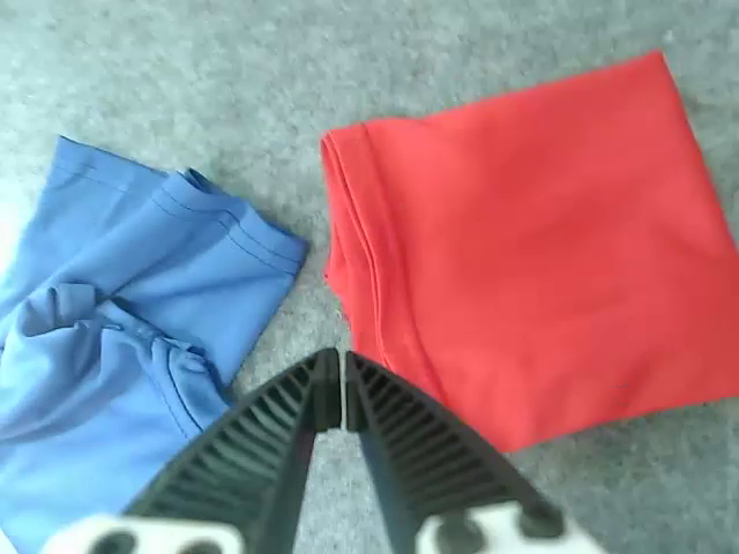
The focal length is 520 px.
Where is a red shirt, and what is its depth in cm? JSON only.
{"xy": [520, 242], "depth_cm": 23.0}
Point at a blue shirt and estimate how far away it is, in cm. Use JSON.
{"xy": [128, 299], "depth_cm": 27.7}
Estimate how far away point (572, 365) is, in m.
0.212
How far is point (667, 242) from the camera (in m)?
0.221
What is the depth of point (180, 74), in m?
0.303
